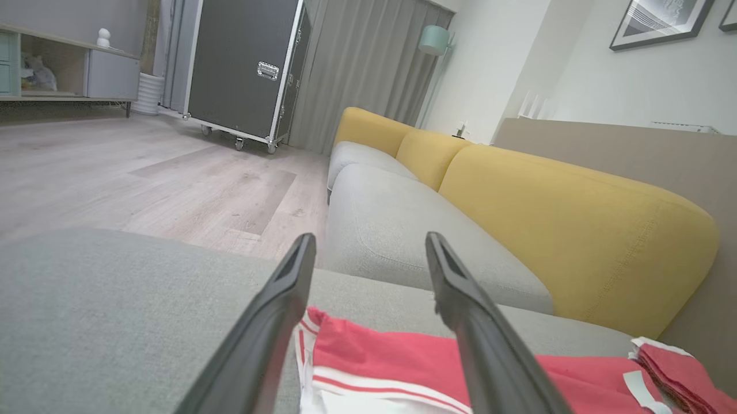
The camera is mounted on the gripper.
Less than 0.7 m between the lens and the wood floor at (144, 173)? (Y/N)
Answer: N
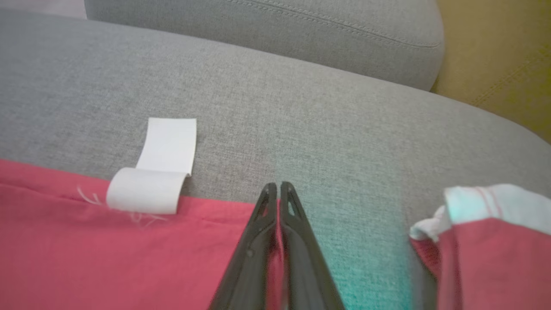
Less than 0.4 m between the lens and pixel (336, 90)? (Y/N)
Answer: Y
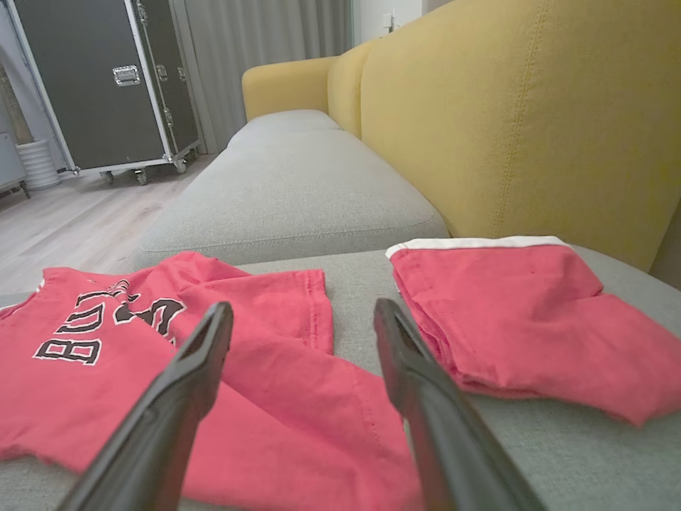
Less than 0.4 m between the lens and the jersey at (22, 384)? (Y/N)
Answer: Y
